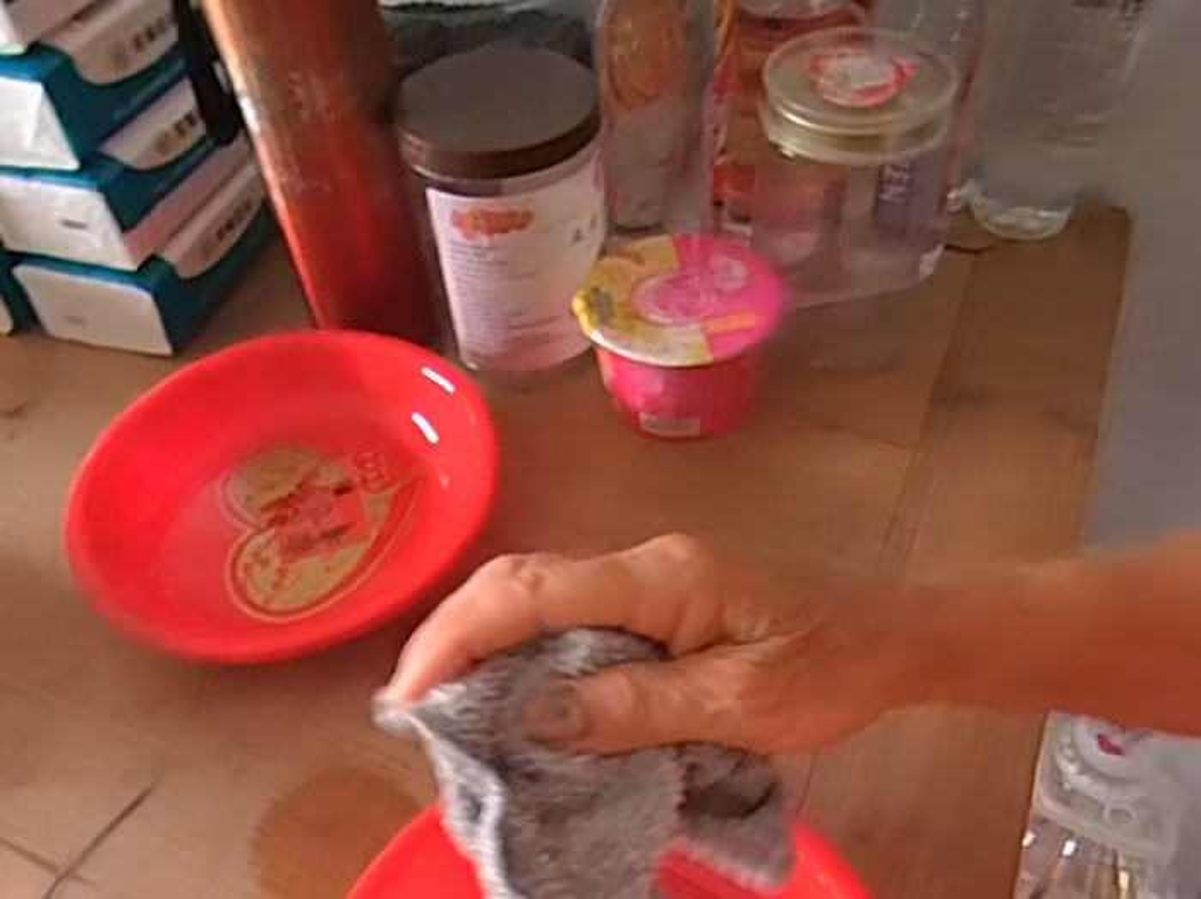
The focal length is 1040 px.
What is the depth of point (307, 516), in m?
0.47
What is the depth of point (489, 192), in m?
0.48
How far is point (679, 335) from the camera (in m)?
0.50
